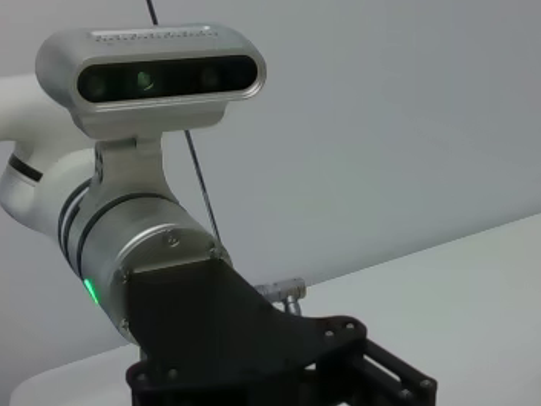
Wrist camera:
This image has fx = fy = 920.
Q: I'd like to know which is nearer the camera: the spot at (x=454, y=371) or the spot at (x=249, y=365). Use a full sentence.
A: Out of the spot at (x=454, y=371) and the spot at (x=249, y=365), closest to the camera is the spot at (x=249, y=365).
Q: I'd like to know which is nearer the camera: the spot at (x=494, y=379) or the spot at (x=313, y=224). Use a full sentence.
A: Out of the spot at (x=494, y=379) and the spot at (x=313, y=224), closest to the camera is the spot at (x=494, y=379).
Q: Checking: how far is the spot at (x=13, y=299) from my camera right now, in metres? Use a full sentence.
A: The distance between the lens and the spot at (x=13, y=299) is 0.815 metres.
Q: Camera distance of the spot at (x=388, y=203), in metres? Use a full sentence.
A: The spot at (x=388, y=203) appears at a camera distance of 0.861 metres.
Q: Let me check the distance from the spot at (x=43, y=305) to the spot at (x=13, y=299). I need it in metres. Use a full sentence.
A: distance from the spot at (x=43, y=305) to the spot at (x=13, y=299) is roughly 0.026 metres
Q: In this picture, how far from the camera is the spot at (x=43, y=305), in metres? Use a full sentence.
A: Looking through the camera, the spot at (x=43, y=305) is about 0.822 metres away.
